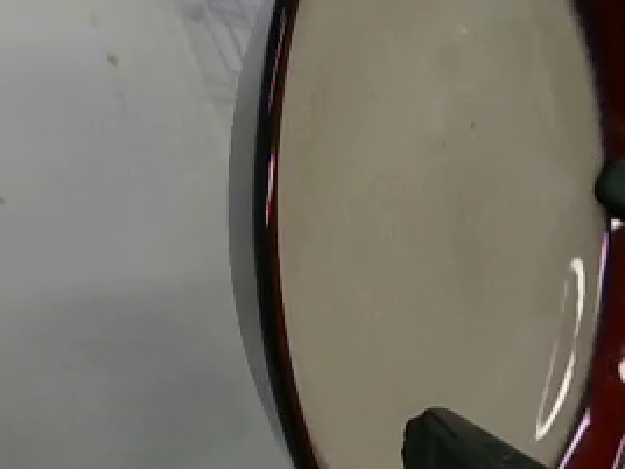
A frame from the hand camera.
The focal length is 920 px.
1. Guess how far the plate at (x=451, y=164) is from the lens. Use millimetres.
Approx. 238 mm
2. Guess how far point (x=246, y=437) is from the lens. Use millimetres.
Approx. 467 mm
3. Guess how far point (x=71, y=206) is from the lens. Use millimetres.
Approx. 449 mm
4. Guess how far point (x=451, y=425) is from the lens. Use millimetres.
Approx. 131 mm
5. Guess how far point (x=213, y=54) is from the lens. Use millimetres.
Approx. 606 mm
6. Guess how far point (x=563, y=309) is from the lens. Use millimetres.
Approx. 289 mm
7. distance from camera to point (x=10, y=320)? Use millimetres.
Approx. 390 mm
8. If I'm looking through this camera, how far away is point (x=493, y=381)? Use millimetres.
Approx. 254 mm
